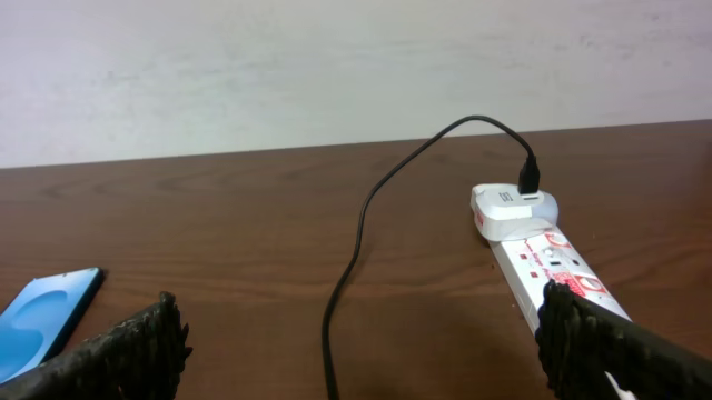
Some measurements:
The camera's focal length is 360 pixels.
The phone — how far ahead of the fingertips along the approach axis?
17.8 cm
If I wanted my jaws lined up with the phone, how far would I slide sideways?
28.6 cm left
